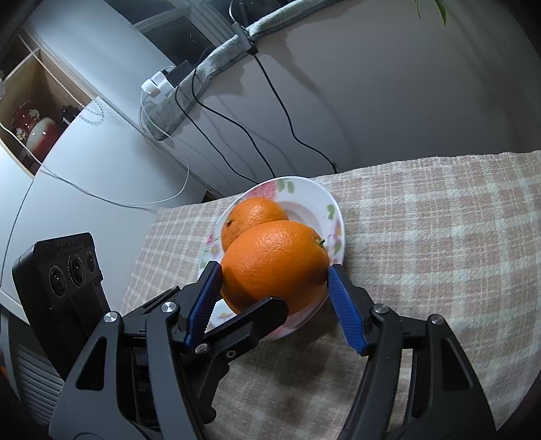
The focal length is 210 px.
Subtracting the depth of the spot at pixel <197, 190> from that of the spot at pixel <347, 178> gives -17.9 inches.
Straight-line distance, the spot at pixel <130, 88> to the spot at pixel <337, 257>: 28.5 inches.
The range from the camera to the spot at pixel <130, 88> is 17.9 inches.
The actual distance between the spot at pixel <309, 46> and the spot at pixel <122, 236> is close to 23.9 inches.
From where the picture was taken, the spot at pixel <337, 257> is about 6.0 inches away.
